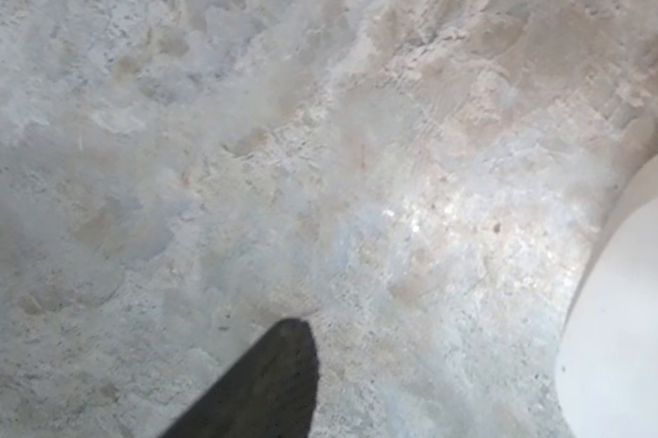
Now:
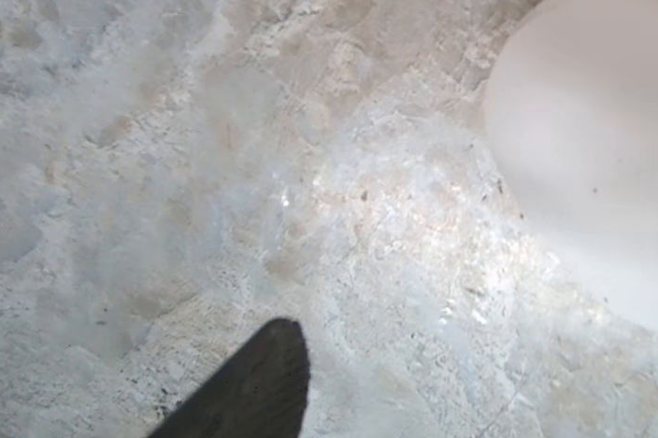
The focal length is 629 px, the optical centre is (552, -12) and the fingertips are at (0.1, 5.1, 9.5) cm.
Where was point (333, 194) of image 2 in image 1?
[464, 224]
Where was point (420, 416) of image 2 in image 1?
out of view
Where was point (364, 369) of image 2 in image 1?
[483, 405]
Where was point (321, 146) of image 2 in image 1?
[455, 173]
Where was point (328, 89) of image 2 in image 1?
[468, 116]
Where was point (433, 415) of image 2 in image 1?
out of view
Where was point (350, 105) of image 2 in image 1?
[489, 135]
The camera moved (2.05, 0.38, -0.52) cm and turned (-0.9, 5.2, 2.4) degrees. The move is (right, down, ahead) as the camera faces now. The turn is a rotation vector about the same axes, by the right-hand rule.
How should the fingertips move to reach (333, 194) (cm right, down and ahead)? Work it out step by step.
Match in image 1: (464, 224)
Lens distortion: small
With the camera's turn undone = (464, 224) rotated by (0.9, -5.2, -2.4) degrees = (416, 221)
Disparity in x = 416 - 333 = 83 px
Pixels from centre = 416 - 552 = -136 px
Depth = (focal length × move right - pixels from centre × move ahead) / disparity = (629 × 2.05 - (-136) × (-0.52)) / 83 = (1289.45 - 70.72) / 83 = 1218.73 / 83 = 14.7 cm
Right of the camera ≈ -5.1 cm
Down from the camera ≈ 4.5 cm
Offset = (right, down, depth) - fingertips = (-5.1, 4.5, 14.7) - (0.1, 5.1, 9.5) = (-5.2, -0.6, 5.2) cm
Would the fingertips close on that exact spot? no
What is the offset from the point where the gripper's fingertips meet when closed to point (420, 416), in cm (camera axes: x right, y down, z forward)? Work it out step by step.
Match in image 1: out of view, so can't triangulate
Depth by eye ≈ 15.5 cm
Right of the camera ≈ -3.2 cm
Down from the camera ≈ 9.8 cm
Offset = (right, down, depth) - fingertips = (-3.2, 9.8, 15.5) - (0.1, 5.1, 9.5) = (-3.3, 4.7, 6.0) cm
Would the fingertips close on that exact spot? no
